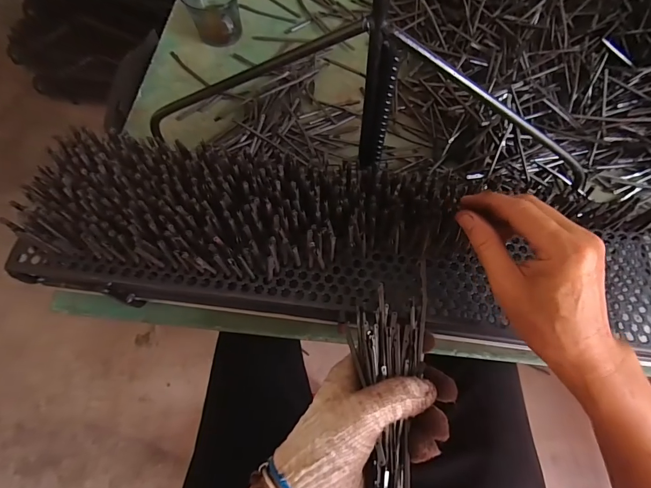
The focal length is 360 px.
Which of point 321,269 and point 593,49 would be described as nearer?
point 321,269

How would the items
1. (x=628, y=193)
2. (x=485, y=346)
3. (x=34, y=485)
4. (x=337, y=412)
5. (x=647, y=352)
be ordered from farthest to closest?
(x=34, y=485) > (x=628, y=193) > (x=485, y=346) > (x=647, y=352) > (x=337, y=412)

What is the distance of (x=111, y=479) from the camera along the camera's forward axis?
883mm

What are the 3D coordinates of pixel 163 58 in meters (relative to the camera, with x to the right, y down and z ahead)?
(-0.230, -0.266, 0.516)

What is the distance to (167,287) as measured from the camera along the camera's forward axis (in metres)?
0.325

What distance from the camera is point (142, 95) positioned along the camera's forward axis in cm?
50.3

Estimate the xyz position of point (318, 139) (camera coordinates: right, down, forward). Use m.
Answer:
(-0.008, -0.137, 0.459)

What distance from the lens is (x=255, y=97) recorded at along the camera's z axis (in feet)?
1.576

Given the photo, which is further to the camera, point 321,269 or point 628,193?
point 628,193

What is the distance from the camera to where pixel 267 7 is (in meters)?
0.553

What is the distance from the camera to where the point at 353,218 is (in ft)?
0.978

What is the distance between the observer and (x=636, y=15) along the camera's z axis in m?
0.440

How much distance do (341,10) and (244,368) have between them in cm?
55.0

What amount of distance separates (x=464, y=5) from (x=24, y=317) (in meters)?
1.272

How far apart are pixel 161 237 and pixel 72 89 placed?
1.246 metres

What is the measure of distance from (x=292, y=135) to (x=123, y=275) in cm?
25.2

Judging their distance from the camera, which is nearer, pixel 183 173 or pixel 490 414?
pixel 183 173

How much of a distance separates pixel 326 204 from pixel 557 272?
177mm

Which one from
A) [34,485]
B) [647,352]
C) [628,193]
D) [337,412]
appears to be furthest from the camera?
[34,485]

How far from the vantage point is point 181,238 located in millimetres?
304

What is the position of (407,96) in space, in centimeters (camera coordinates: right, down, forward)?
(11.5, -20.6, 48.4)

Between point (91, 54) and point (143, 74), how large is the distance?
85.6cm

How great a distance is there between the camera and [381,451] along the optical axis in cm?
25.1
